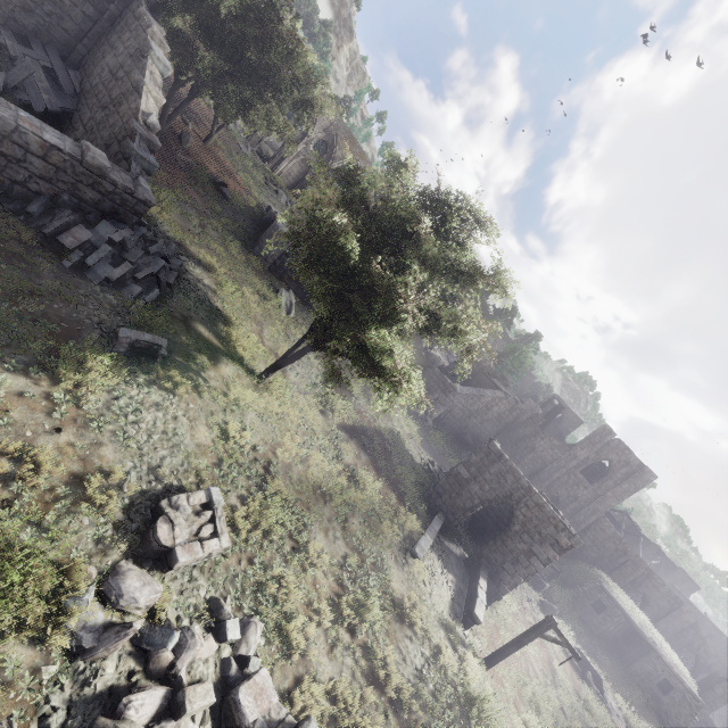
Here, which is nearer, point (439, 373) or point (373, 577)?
point (373, 577)

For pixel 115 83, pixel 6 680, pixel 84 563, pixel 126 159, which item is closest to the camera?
pixel 6 680

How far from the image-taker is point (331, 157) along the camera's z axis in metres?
42.4

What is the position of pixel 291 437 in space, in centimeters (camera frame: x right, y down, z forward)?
(-265, 269, 1335)

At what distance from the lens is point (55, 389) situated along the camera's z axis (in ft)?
24.9

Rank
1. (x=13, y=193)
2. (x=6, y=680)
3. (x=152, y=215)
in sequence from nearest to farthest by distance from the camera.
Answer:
(x=6, y=680) → (x=13, y=193) → (x=152, y=215)

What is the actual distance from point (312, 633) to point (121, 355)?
8.20 meters

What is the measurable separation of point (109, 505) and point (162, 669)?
291 cm

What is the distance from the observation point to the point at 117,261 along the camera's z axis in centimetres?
1123

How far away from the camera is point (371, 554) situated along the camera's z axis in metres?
12.6

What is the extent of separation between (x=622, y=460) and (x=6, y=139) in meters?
44.2

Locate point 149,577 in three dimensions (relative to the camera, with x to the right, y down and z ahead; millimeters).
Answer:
(-3882, 3861, 6590)

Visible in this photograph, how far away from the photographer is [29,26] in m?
13.6

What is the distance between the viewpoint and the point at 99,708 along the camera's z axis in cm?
507

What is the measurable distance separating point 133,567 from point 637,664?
3426 centimetres

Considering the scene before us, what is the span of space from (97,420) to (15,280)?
156 inches

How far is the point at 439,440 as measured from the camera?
31.8 meters

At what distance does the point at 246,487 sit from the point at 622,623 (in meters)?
31.2

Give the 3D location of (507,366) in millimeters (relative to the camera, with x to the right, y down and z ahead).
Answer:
(19321, 382, 48875)

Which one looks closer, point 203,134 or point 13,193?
point 13,193

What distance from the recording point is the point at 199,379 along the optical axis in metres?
11.2

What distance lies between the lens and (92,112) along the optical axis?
42.8 ft
